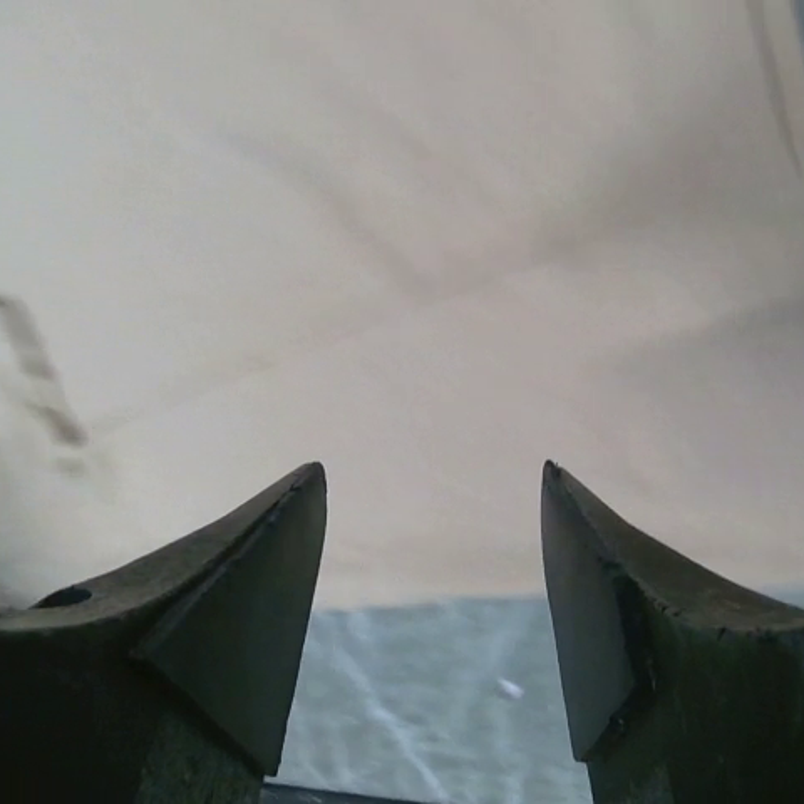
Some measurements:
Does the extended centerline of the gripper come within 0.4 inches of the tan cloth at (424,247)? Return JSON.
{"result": false}
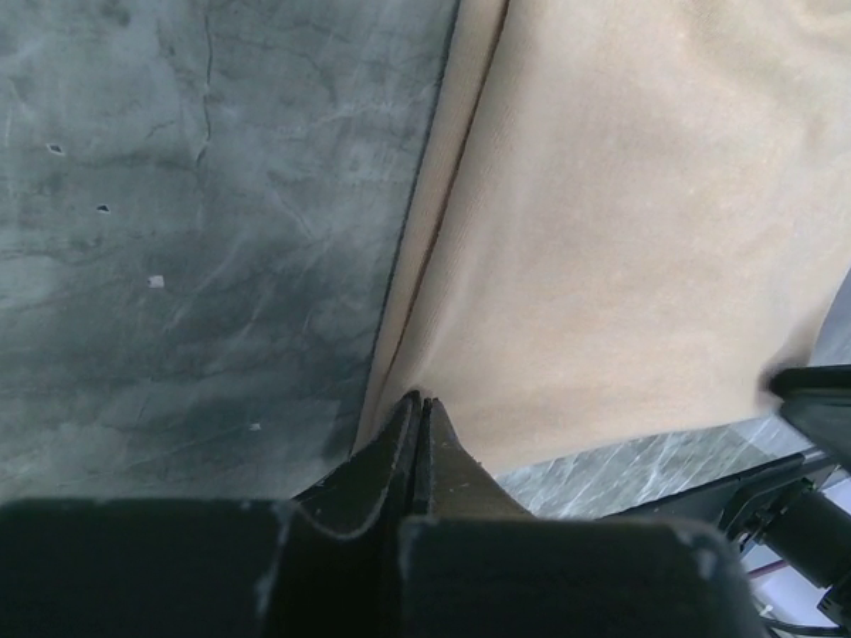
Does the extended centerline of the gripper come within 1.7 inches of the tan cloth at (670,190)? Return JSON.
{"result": false}
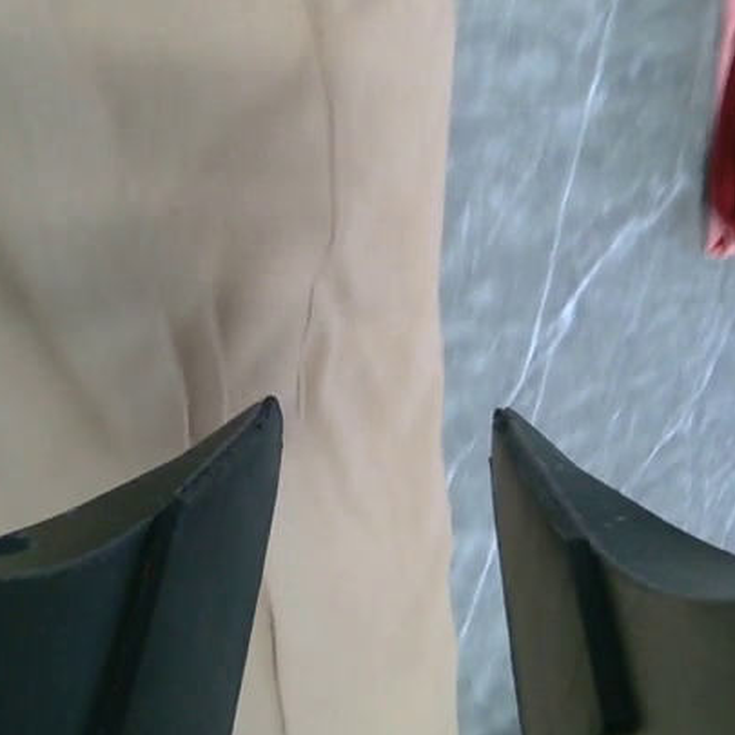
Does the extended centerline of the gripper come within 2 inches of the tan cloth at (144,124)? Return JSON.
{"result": false}
